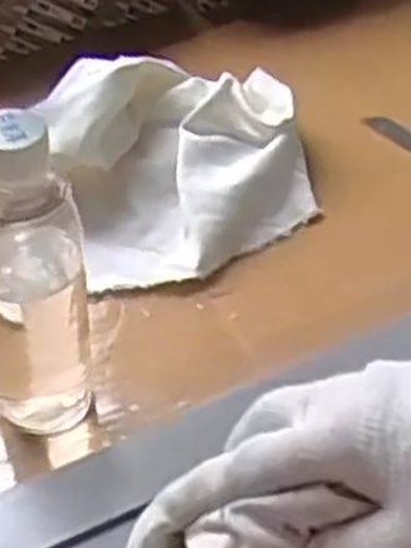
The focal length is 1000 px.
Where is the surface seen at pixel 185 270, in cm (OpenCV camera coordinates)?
(-1.3, -0.2, 64.4)

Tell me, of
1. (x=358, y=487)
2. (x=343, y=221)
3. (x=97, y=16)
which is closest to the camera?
(x=358, y=487)

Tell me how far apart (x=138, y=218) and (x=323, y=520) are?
0.358m

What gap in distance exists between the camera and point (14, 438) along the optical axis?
559mm

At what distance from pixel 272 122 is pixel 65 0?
0.812ft

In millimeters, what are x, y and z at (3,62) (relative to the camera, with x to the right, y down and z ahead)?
(-175, -183, 848)

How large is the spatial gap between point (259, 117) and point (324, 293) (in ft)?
0.489

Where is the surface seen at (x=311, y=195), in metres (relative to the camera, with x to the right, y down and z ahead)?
(0.073, -0.055, 0.701)

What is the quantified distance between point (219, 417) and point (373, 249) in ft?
0.646

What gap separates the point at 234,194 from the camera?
0.668 m

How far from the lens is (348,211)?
699mm

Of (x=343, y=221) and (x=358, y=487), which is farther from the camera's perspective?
(x=343, y=221)

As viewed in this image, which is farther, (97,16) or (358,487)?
(97,16)

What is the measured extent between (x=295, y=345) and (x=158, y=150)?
0.630ft

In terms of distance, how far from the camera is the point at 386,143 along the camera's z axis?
2.477ft

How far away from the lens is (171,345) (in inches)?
23.71

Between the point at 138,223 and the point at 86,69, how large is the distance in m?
0.135

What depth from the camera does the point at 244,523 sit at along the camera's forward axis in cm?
37.1

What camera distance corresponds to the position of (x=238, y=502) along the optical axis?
1.228ft

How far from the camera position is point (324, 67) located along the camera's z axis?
0.797m

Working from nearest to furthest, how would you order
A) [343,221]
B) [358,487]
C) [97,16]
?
[358,487] < [343,221] < [97,16]

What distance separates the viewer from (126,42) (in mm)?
904
